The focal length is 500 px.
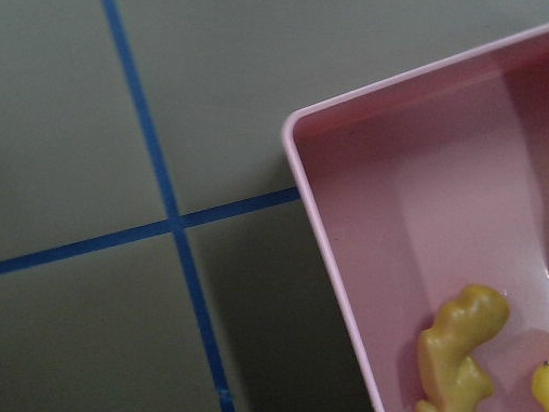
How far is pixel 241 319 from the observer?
38.2 cm

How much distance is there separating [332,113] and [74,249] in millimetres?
219

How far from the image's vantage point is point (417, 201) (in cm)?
37.6

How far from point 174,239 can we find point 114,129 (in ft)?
0.310

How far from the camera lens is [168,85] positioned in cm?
37.0

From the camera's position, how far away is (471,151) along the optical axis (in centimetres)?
37.5

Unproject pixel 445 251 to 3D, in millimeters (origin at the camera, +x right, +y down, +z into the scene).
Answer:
(126, 33, 379)

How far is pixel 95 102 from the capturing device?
0.369 meters

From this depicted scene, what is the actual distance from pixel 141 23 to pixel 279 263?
20.7 cm

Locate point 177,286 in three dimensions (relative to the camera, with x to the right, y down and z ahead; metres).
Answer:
(-0.073, 0.061, 0.379)

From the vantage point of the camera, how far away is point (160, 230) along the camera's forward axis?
37.6cm

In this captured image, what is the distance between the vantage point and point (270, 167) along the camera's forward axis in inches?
14.79

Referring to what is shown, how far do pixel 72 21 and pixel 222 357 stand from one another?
276 millimetres

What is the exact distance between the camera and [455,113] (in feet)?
1.226

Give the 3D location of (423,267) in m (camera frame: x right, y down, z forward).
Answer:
(0.110, 0.046, 0.379)

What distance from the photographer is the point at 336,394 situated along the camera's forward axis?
387 millimetres

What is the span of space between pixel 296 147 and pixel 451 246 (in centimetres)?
13.5

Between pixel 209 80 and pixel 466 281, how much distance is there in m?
0.242
